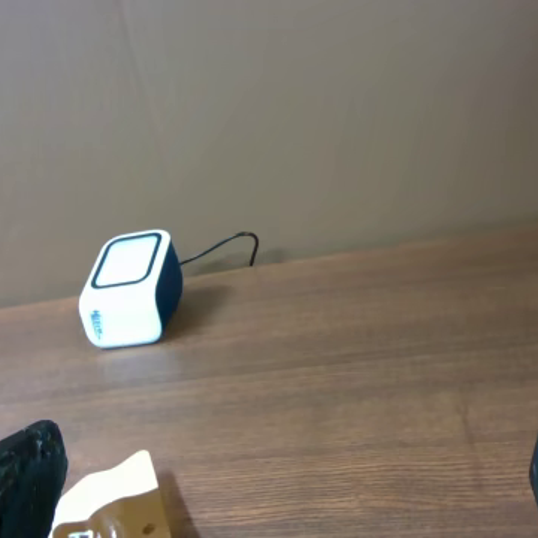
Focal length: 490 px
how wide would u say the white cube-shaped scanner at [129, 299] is roughly 10.8 cm
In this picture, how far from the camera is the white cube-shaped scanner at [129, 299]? Estimated at 50.1 cm.
